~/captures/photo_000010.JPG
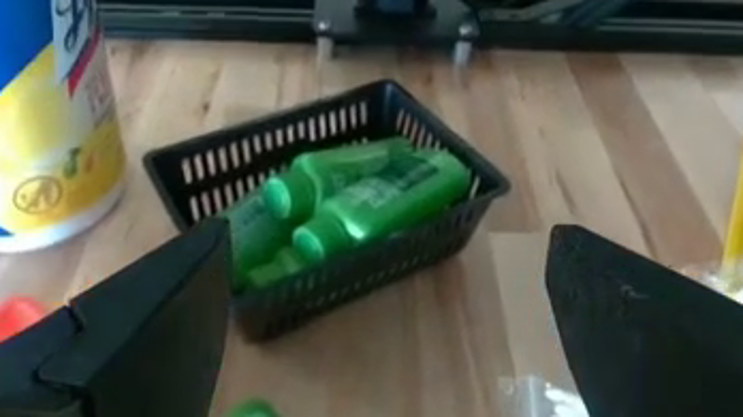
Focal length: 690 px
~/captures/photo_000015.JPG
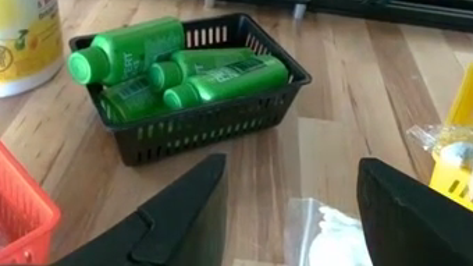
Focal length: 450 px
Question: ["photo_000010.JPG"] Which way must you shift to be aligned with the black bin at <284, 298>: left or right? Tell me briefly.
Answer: Relative to the end effector, the black bin at <284, 298> falls on the left.

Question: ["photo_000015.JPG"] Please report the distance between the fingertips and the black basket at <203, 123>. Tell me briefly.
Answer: Straight-line range from the fingertips to the black basket at <203, 123>: 21.4 centimeters.

